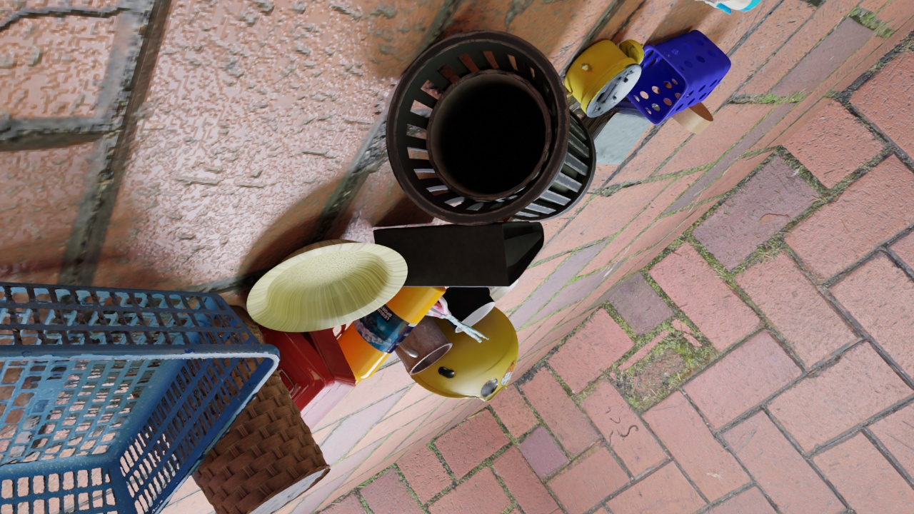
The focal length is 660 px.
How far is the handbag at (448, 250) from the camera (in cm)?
85.1
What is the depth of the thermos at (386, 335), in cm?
98.3
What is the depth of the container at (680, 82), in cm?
90.9
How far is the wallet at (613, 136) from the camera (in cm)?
98.7
